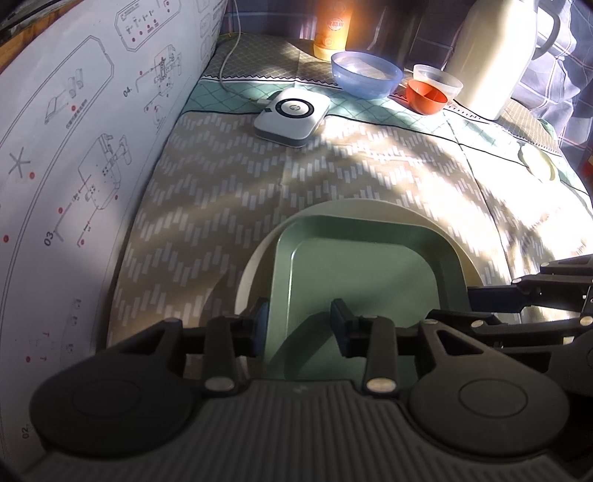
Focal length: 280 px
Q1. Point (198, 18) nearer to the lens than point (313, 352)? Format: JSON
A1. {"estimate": false}

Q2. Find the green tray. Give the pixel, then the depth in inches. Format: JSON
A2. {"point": [365, 267], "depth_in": 7.7}

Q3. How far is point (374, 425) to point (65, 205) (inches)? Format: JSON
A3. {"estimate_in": 8.3}

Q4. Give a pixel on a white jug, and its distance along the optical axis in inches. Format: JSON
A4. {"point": [489, 55], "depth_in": 12.1}

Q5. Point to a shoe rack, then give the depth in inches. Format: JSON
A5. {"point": null, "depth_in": null}

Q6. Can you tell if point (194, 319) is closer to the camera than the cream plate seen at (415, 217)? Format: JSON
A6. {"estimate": true}

